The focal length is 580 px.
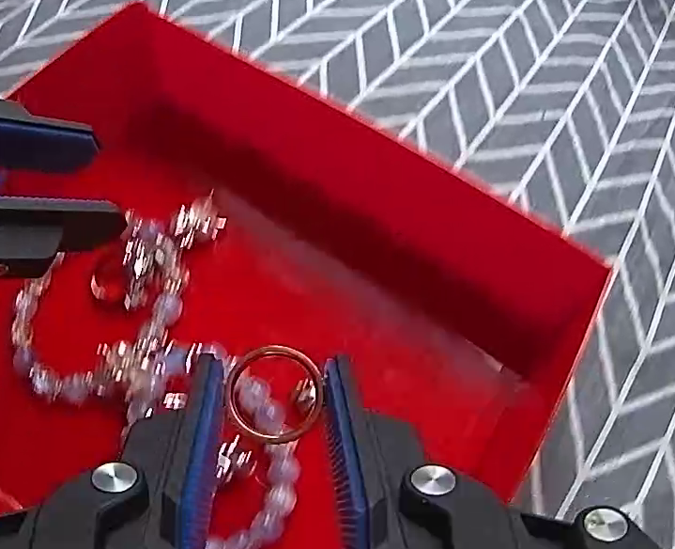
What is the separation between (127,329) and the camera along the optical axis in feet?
0.646

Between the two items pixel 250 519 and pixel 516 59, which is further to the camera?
pixel 516 59

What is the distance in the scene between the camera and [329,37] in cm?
27.7

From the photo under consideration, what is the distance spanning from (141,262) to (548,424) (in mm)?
146

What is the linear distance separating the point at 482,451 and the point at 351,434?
110 mm

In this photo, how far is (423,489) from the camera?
82 mm

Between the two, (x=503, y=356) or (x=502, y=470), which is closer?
(x=502, y=470)

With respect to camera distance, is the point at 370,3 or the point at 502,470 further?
the point at 370,3

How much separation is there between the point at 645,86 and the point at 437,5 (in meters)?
0.131

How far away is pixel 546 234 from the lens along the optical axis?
172 millimetres

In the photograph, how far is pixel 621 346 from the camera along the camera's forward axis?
215 millimetres

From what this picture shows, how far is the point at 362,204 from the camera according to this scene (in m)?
0.217

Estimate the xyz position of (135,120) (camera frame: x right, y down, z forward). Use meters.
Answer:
(-0.088, -0.067, 0.236)

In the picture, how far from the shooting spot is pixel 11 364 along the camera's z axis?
0.609ft

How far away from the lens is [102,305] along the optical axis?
0.200 meters

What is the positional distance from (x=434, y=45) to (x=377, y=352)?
0.553ft

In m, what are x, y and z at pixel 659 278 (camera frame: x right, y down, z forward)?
(0.145, 0.005, 0.231)
